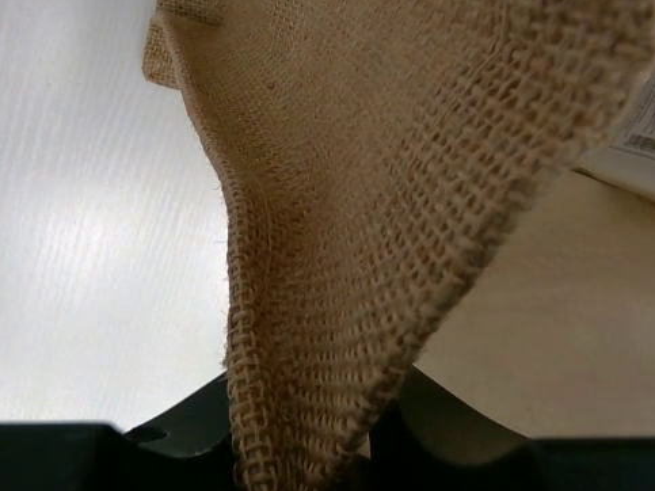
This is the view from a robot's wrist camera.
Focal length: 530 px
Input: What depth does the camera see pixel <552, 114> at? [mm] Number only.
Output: 63
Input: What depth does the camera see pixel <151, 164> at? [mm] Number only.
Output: 273
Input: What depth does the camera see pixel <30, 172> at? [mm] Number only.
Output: 255
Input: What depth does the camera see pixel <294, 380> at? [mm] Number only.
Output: 85
